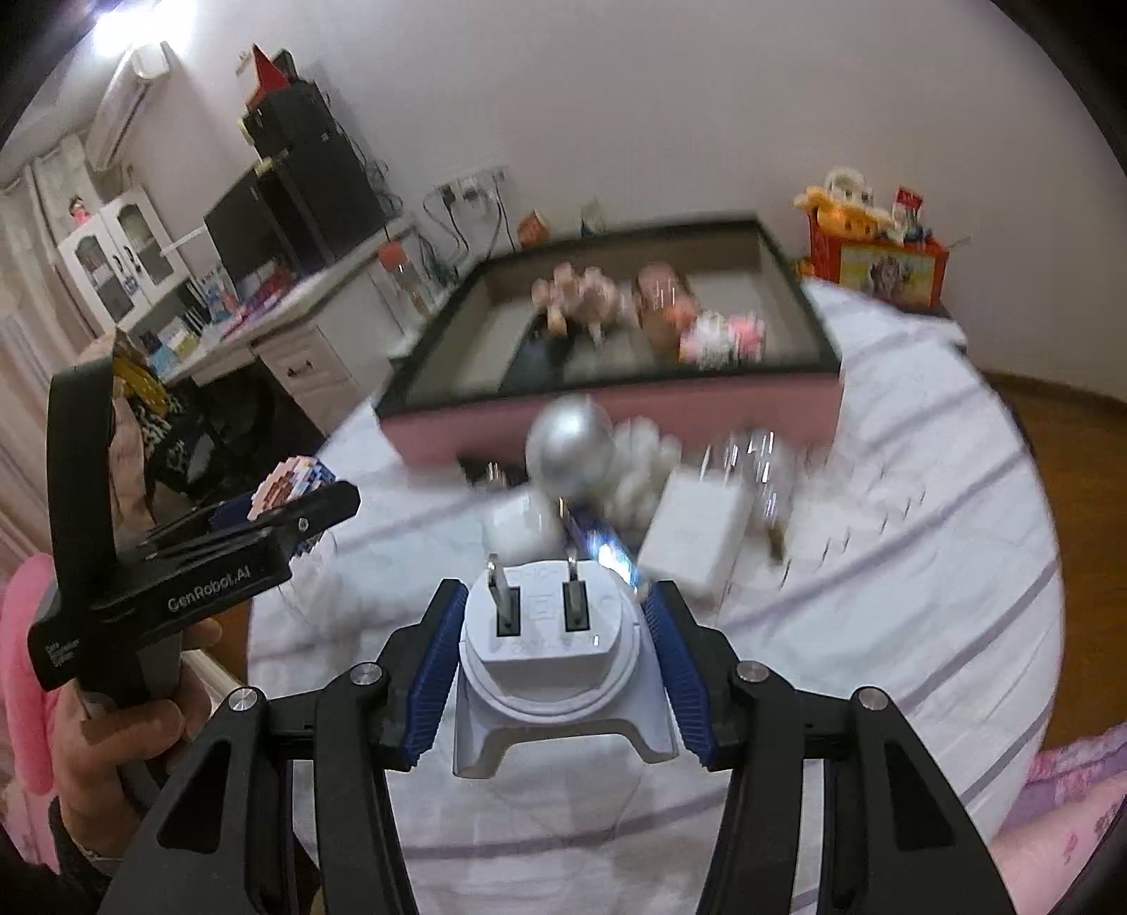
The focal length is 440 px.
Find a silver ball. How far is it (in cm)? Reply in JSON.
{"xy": [569, 449], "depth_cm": 19.5}
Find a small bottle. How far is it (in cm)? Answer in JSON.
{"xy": [393, 258], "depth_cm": 96.4}
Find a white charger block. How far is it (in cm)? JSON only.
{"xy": [698, 528], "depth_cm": 17.9}
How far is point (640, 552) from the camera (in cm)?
19.3
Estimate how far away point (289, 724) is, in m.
0.061
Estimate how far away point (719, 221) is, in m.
0.323
